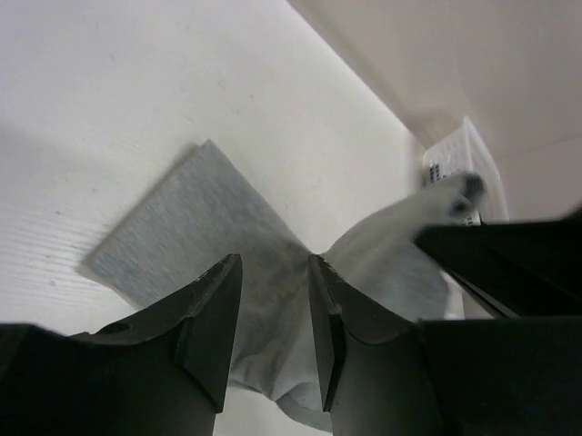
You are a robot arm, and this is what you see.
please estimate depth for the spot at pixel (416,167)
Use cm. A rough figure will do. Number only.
73
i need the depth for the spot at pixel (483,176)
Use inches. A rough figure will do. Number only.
33
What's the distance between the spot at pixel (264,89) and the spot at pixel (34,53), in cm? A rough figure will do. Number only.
23
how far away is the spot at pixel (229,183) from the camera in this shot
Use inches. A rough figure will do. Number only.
14
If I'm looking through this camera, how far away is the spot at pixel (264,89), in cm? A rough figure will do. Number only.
42
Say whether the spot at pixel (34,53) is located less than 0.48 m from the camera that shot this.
Yes
